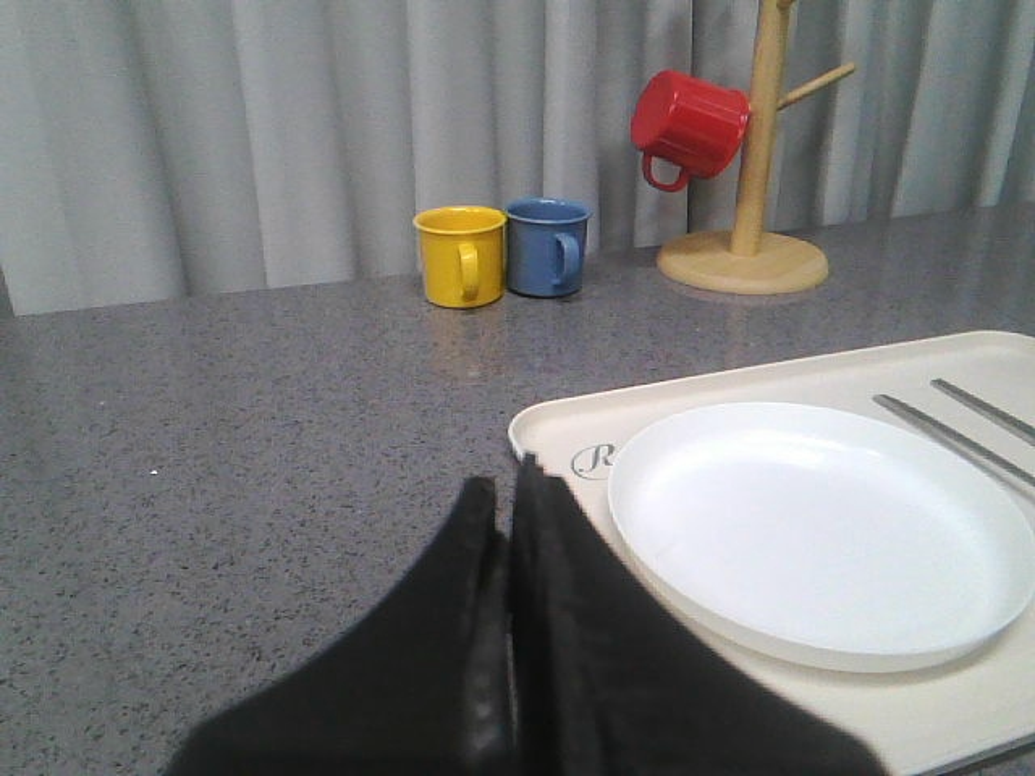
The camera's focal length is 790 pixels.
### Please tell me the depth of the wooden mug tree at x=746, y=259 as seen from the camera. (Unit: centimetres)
Somewhere near 71.1 cm.

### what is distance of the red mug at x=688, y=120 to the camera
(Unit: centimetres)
About 62.0 cm.

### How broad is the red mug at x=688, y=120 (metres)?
0.089 m wide.

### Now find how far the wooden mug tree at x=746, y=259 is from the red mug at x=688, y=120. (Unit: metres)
Looks like 0.151 m.

